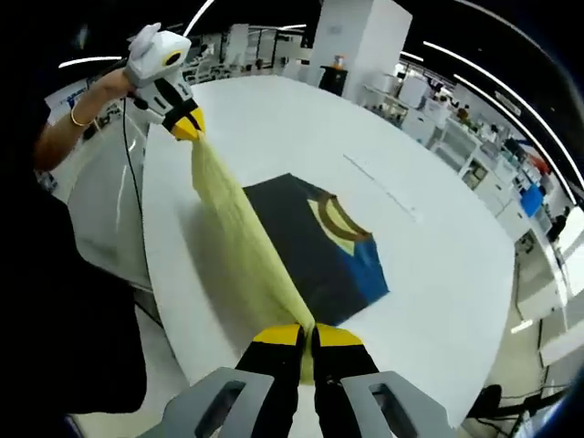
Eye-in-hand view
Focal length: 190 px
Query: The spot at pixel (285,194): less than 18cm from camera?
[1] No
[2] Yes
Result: [1]
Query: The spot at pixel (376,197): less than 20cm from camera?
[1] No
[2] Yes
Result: [1]
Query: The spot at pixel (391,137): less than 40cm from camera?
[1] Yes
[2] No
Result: [2]
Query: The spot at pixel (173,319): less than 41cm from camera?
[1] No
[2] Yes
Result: [2]
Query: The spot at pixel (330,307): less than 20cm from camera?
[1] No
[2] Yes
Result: [1]
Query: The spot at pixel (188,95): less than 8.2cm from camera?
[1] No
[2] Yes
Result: [1]
